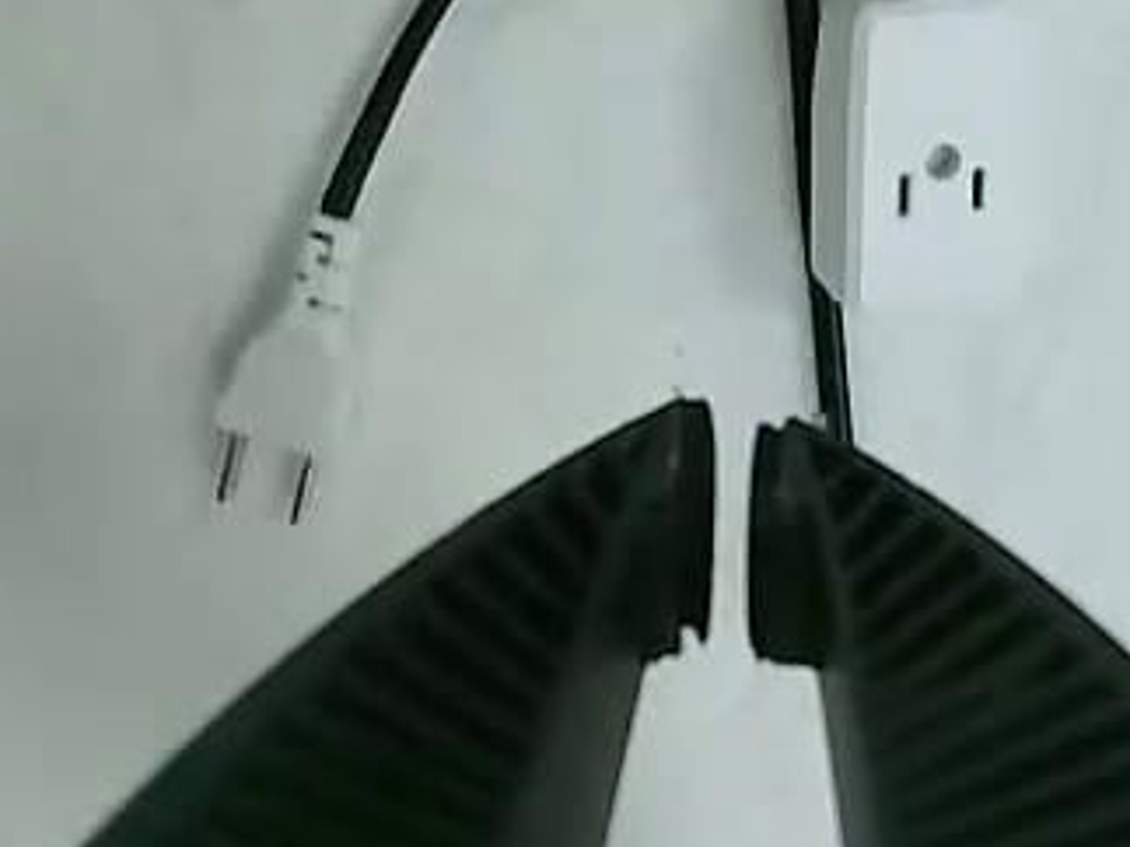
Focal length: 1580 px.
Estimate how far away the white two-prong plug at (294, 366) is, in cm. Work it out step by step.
True size ≈ 1.9 cm
Opposite edges: (250, 344), (353, 396)
Size in pixels = √((353 − 250)² + (396 − 344)²) = 115 px
Distance = focal length × true size / size in pixels = 1580 × 1.9 / 115 = 26.1 cm
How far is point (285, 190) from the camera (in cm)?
26.2
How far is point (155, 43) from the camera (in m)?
0.258
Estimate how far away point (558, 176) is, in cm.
26.2
